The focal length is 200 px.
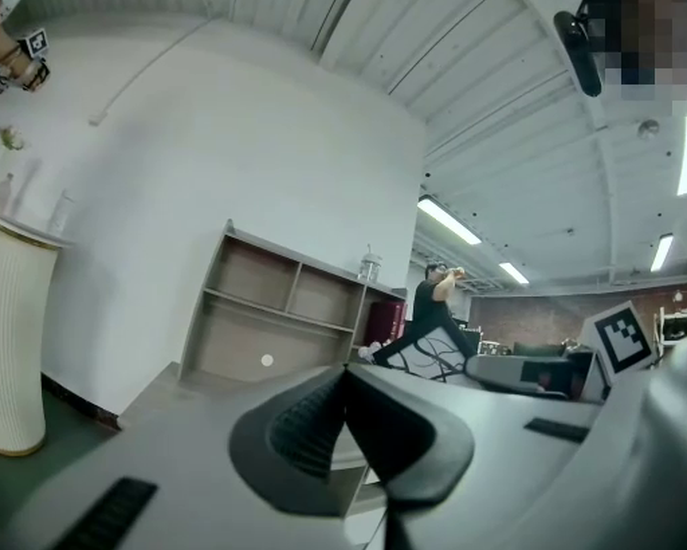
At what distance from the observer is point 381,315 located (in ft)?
3.252

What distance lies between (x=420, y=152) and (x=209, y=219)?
62.05 inches

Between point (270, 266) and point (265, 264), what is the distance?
0.025 meters

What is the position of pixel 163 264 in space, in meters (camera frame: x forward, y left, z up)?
(0.675, 0.748, 0.032)

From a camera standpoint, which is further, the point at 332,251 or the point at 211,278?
the point at 332,251

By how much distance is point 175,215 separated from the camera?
0.705 meters

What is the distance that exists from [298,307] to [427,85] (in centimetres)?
200.2

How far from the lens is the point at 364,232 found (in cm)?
110.0

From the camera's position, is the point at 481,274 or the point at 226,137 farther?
the point at 481,274

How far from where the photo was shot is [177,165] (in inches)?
27.99

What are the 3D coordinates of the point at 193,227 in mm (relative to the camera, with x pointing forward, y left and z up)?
(740, 645, 198)

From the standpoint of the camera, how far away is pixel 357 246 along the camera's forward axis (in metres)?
1.073

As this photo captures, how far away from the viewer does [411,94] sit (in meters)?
1.357

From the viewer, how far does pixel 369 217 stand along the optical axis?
1125 mm

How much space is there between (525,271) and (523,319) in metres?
1.121

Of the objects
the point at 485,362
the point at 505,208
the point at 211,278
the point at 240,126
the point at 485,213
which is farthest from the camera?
the point at 485,213

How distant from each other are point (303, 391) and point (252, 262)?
855 millimetres

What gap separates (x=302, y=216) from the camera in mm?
957

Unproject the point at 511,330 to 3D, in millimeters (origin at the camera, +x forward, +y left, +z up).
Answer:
(3824, -3853, -1331)

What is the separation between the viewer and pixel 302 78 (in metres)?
1.036

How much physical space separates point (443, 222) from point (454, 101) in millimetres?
1304

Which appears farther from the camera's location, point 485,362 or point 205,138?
point 205,138

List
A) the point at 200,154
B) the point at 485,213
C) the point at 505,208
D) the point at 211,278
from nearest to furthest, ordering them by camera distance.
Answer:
the point at 211,278 < the point at 200,154 < the point at 505,208 < the point at 485,213
